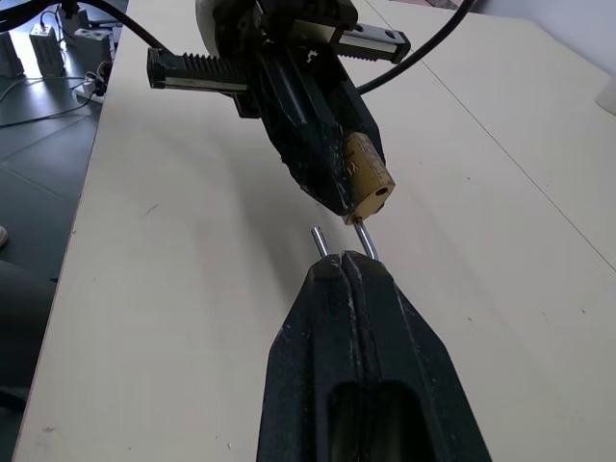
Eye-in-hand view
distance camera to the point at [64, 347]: 184 mm
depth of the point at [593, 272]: 282 mm
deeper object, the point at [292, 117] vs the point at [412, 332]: The point at [292, 117]
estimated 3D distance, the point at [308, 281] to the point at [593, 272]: 298 mm
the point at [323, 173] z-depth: 122 mm
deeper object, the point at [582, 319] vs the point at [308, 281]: The point at [582, 319]
